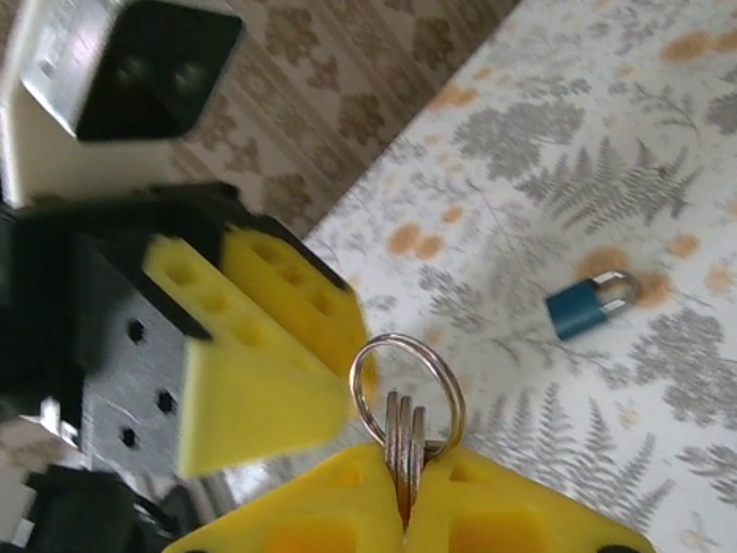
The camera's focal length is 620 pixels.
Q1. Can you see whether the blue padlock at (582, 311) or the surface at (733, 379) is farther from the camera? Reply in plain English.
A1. The farther one is the blue padlock at (582, 311).

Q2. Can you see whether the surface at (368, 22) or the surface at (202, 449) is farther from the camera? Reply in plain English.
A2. The farther one is the surface at (368, 22).

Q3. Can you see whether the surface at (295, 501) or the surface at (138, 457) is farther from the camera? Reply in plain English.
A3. The farther one is the surface at (138, 457).

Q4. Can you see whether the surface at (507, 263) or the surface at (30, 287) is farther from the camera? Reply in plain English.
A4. The farther one is the surface at (507, 263).

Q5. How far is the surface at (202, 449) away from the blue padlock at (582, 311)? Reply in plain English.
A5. They're about 32.5 cm apart.

